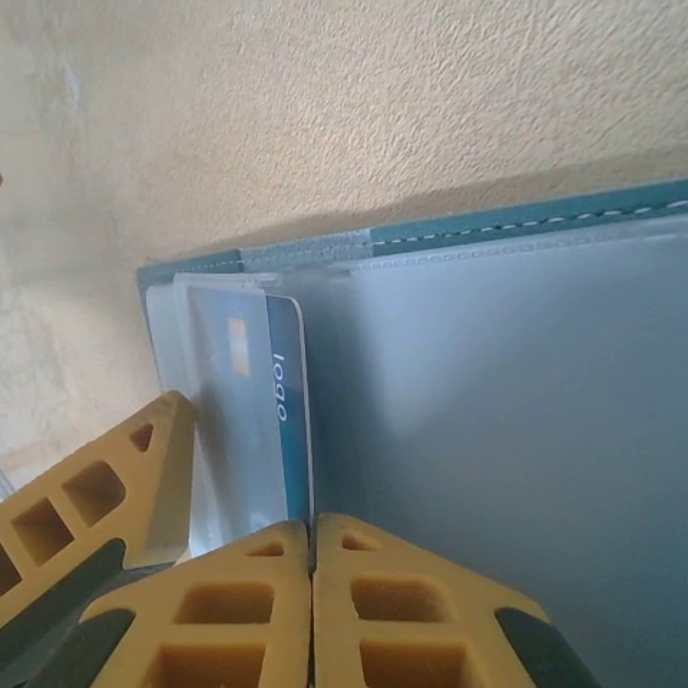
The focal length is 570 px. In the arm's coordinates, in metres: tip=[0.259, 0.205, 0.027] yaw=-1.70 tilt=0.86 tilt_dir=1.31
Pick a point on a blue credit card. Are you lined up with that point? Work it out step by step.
Blue credit card: pixel (287, 414)
Going straight down, the gripper lands at: (374, 509)
Error right in the picture: about -0.013 m
Error up in the picture: about 0.017 m
Picture right, in the arm's axes = (cos(yaw), sin(yaw)) = (cos(-1.70), sin(-1.70)) = (-0.129, -0.992)
Picture up, in the arm's axes = (-sin(yaw), cos(yaw)) = (0.992, -0.129)
Move = error right * picture right + error up * picture up = -0.013 * (-0.129, -0.992) + 0.017 * (0.992, -0.129) = (0.019, 0.011) m
Goal = tip + move = (0.259, 0.205) + (0.019, 0.011) = (0.278, 0.216) m
Length of the move = sqrt(0.019^2 + 0.011^2) = 0.022 m
Lined up (within 0.02 m)? 0.022 >= 0.02, so no
